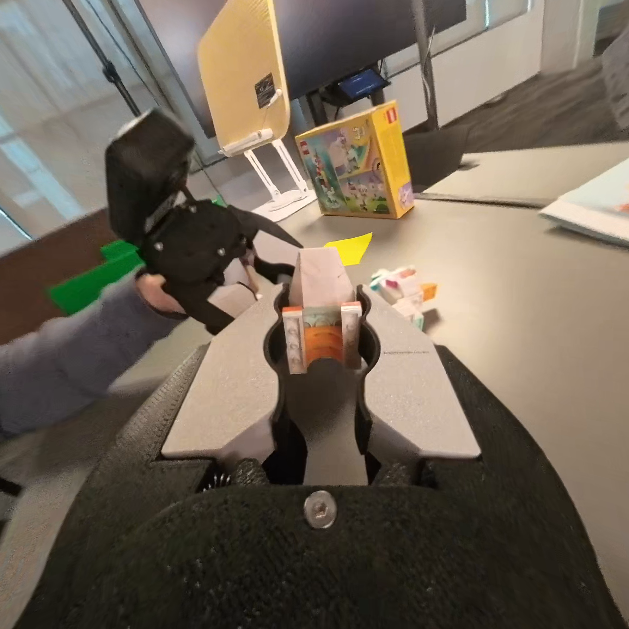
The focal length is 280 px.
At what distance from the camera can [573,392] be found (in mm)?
157

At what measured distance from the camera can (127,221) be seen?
0.19 metres

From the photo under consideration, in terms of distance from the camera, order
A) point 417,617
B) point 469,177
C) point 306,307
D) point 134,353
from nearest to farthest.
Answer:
point 417,617, point 306,307, point 134,353, point 469,177

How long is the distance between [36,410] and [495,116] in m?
4.35

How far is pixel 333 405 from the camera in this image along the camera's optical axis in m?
0.21

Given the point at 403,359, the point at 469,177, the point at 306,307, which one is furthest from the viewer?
the point at 469,177

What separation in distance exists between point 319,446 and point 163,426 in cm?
14.3

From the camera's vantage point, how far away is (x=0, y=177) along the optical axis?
223.4cm

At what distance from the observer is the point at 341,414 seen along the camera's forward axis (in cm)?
20.5

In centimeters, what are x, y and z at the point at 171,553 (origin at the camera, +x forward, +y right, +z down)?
(4.6, -2.2, 3.8)

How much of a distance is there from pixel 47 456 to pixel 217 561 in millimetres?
374

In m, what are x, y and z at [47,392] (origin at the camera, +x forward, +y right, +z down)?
(0.303, -0.274, 0.081)

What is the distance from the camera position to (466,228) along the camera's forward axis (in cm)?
33.0

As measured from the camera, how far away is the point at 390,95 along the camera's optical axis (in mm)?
3054

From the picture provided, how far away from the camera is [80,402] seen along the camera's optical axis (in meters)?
0.32

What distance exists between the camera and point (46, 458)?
298 millimetres

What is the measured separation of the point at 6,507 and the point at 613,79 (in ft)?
11.99

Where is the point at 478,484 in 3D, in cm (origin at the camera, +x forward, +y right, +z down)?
(5.6, 3.3, 3.4)

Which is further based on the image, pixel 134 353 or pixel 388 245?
pixel 388 245

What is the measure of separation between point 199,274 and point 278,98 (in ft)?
1.60

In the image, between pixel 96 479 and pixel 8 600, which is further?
pixel 8 600

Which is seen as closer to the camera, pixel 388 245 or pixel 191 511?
pixel 191 511
